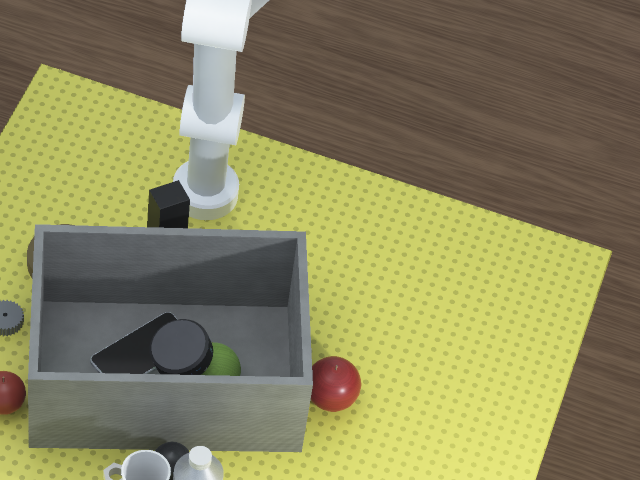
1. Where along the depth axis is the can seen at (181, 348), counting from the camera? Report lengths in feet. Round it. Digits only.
10
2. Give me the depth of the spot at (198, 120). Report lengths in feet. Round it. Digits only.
11
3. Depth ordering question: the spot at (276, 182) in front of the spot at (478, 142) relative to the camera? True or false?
True
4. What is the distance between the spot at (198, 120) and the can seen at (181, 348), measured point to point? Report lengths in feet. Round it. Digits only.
1
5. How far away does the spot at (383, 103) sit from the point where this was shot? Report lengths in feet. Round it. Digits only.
16
